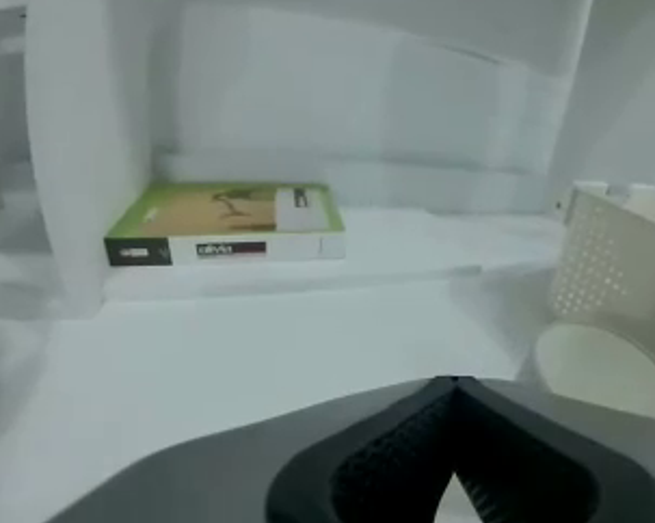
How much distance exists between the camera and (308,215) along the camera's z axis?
0.388 metres

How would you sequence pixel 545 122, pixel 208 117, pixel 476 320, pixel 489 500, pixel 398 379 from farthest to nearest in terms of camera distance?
pixel 545 122 > pixel 208 117 > pixel 476 320 > pixel 398 379 > pixel 489 500

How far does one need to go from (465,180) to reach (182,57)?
0.472 meters

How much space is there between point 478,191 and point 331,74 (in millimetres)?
321

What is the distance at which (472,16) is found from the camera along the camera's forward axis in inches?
15.20

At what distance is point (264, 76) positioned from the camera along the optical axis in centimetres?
42.2

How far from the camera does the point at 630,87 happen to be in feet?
1.055

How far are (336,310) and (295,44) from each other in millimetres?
352

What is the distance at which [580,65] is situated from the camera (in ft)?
1.350

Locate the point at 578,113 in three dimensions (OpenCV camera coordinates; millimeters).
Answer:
(448, -277, 440)

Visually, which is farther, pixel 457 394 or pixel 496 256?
pixel 496 256

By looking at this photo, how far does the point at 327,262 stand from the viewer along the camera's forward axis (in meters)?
0.358

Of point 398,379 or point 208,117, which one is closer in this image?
point 398,379

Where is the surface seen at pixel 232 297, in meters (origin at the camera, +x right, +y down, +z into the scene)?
(-0.088, 0.033, 0.317)

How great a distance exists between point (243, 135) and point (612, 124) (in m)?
0.596

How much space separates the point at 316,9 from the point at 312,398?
0.453 m

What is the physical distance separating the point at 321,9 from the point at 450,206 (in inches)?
14.69

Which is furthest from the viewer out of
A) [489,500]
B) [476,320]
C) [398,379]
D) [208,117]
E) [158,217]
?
[208,117]

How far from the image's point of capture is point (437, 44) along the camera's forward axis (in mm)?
410

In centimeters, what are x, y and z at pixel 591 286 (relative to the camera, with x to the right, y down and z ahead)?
(23.4, 3.0, 23.2)

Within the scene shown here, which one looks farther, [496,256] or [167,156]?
[167,156]

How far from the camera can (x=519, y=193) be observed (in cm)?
54.3

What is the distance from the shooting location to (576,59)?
1.364 feet
